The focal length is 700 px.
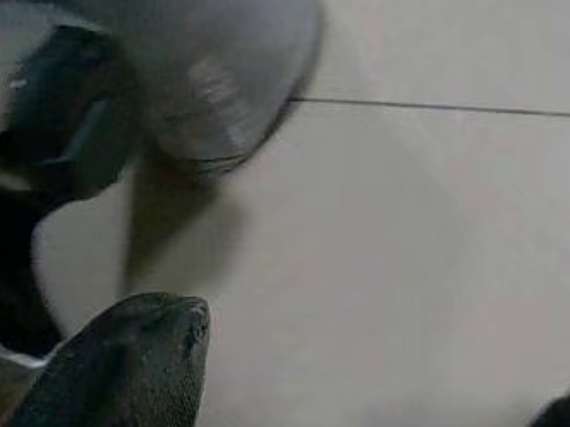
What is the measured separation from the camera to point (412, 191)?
0.580 meters

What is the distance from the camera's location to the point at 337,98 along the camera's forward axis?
0.629 meters

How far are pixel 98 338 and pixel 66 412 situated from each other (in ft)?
0.040

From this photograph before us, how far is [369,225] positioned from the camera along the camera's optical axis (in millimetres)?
573

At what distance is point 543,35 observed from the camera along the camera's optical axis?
62.0 centimetres

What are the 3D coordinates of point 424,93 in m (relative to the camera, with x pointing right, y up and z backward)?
(0.124, 0.106, -0.616)

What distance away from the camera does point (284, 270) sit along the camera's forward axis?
57.0 centimetres

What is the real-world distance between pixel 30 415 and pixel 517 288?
19.91 inches

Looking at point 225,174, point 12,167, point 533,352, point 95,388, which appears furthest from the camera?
point 225,174

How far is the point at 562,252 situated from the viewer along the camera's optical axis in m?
0.535

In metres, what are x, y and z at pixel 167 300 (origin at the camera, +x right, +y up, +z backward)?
(-0.016, -0.012, -0.098)

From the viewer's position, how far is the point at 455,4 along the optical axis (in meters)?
0.648

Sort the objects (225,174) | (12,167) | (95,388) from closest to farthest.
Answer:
(95,388), (12,167), (225,174)

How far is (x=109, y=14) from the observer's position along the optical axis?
418mm

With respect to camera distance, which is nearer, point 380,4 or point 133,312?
point 133,312

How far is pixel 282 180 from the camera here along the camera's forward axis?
60.4cm

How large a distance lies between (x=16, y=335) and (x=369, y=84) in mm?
355

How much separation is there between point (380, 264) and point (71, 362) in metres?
0.492

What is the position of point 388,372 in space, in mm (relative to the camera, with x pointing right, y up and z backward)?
(79, -122, -521)

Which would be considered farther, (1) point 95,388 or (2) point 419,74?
(2) point 419,74

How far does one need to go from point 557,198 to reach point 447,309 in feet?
0.439

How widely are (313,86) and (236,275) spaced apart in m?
0.187

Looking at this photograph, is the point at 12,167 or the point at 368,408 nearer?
the point at 12,167
